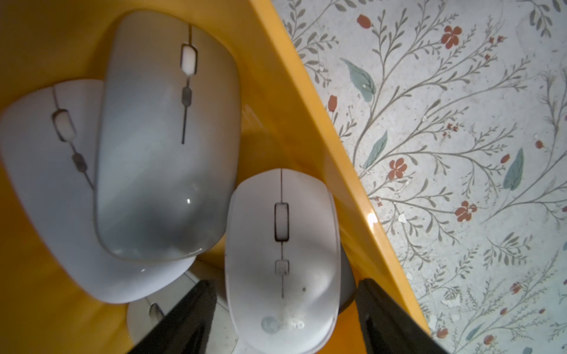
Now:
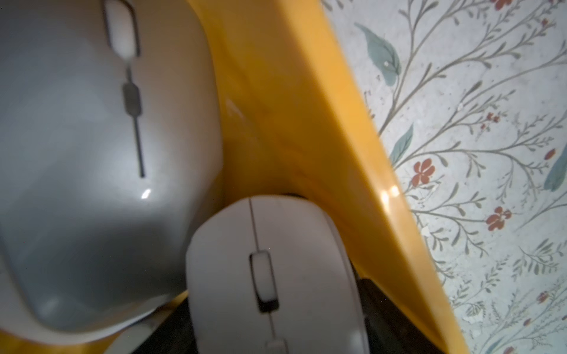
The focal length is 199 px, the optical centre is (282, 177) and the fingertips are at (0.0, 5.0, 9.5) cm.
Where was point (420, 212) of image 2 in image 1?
[397, 201]
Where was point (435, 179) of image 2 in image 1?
[408, 175]
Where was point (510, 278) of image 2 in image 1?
[482, 267]
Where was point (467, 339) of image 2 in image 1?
[447, 323]
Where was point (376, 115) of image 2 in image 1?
[357, 123]
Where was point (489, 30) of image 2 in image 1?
[443, 62]
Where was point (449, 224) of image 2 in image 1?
[422, 213]
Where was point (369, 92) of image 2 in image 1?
[352, 106]
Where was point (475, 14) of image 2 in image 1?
[431, 51]
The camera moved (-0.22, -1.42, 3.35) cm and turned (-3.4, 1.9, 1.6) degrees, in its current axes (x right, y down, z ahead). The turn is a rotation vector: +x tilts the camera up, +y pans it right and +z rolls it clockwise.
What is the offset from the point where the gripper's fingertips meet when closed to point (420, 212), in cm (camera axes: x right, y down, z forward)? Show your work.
Match in image 1: (397, 201)
Lens distortion: small
Without the rotation = (397, 201) rotated by (3.4, -1.9, -1.6) degrees = (388, 186)
Shift in x = 388 - 420 = -32 px
Pixels from centre = 388 - 282 = 106 px
Depth = (focal length * move right - pixels from centre * move ahead) / shift = (199 * (-0.22) - 106 * 3.35) / (-32) = (-43.78 - 355.1) / (-32) = -398.88 / (-32) = 12.5 cm
Right of the camera ~ 8.7 cm
Down from the camera ~ 2.0 cm
Offset = (right, down, depth) - fingertips = (8.7, 2.0, 12.5) - (0.0, 5.0, 9.5) = (8.7, -3.0, 3.0) cm
If I closed now, would that point be between the fingertips? no
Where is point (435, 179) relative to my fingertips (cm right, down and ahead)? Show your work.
Match in image 1: (408, 175)
Lens distortion: small
Without the rotation = (408, 175) rotated by (3.4, -1.9, -1.6) degrees = (399, 160)
Shift in x = 399 - 435 = -36 px
Pixels from centre = 399 - 282 = 117 px
Depth = (focal length * move right - pixels from centre * move ahead) / shift = (199 * (-0.22) - 117 * 3.35) / (-36) = (-43.78 - 391.95) / (-36) = -435.73 / (-36) = 12.1 cm
Right of the camera = (x - centre x) * depth / focal length = (435 - 282) * 12.1 / 199 = 9.3 cm
Down from the camera = (y - centre y) * depth / focal length = (179 - 177) * 12.1 / 199 = 0.1 cm
Offset = (right, down, depth) - fingertips = (9.3, 0.1, 12.1) - (0.0, 5.0, 9.5) = (9.3, -4.9, 2.6) cm
If I closed now, would that point be between the fingertips? no
